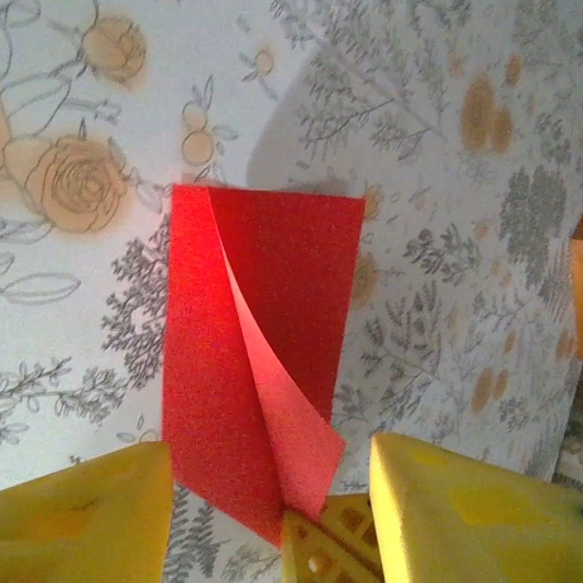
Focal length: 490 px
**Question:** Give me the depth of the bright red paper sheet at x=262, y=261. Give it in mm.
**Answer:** 191 millimeters.

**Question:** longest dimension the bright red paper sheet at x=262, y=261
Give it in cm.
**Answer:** 14 centimeters.

